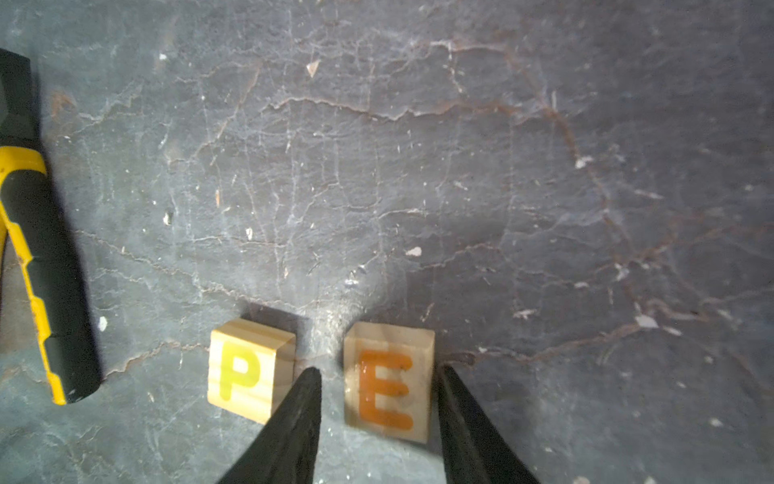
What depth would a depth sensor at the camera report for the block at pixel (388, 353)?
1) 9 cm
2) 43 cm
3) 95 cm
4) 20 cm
1)
